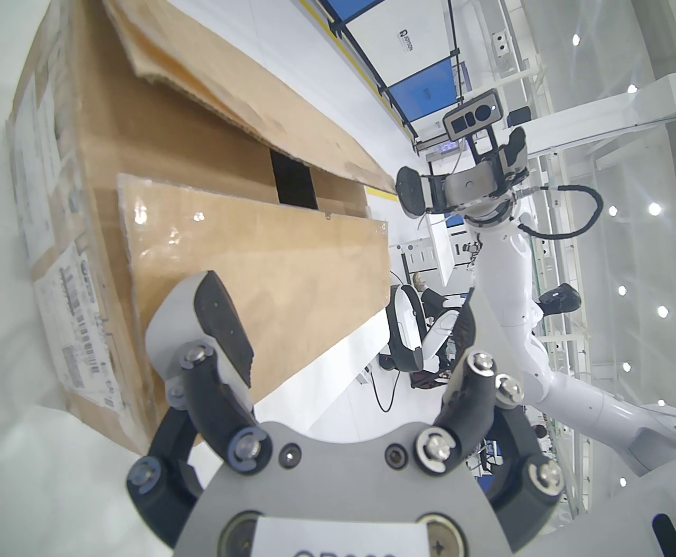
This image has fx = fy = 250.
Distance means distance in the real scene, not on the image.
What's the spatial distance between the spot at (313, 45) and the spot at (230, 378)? Straight line: 2.735 m.
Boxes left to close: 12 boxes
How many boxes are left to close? There are 12 boxes left to close.
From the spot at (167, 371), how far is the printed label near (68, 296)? Looks like 0.092 m.
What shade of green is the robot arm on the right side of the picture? It isn't green; it's white.
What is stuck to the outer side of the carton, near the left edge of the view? Printed white labels are stuck on the side of the carton.
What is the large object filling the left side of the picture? It is a cardboard box with its flaps partly open.
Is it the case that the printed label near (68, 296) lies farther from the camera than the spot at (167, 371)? yes
